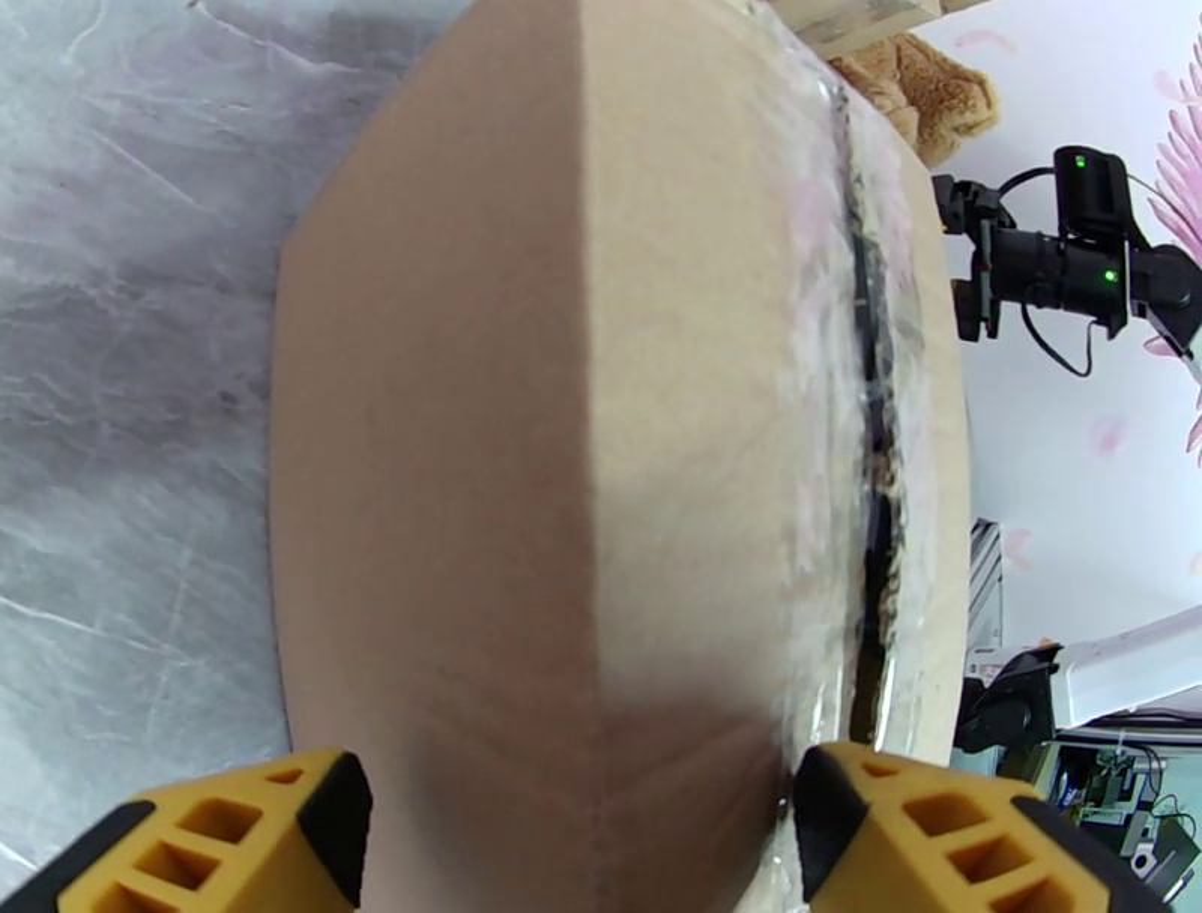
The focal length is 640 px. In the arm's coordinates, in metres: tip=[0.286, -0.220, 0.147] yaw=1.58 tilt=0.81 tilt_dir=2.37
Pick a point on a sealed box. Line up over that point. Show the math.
Sealed box: at (601, 376)
Spot straight below the gripper: (602, 780)
Gap right in the image ~ -0.017 m
Gap up in the image ~ 0.056 m
Image right, in the arm's axes = (cos(yaw), sin(yaw)) = (cos(1.58), sin(1.58)) = (-0.009, 1.000)
Image up, in the arm's axes = (-sin(yaw), cos(yaw)) = (-1.000, -0.009)
Move = gap right * image right + gap up * image up = -0.017 * (-0.009, 1.000) + 0.056 * (-1.000, -0.009) = (-0.056, -0.018) m
Goal = tip + move = (0.286, -0.220) + (-0.056, -0.018) = (0.230, -0.238) m
Length of the move = sqrt((-0.056)**2 + (-0.018)**2) = 0.059 m
Lined up already (within 0.02 m)? 0.059 >= 0.02, so no
